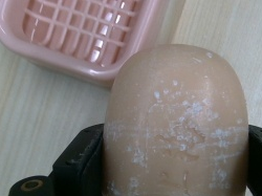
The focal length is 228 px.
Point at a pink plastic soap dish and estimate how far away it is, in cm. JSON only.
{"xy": [80, 34], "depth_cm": 11.7}
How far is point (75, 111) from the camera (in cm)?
15.5
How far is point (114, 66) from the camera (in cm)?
12.0
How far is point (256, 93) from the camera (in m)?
0.152
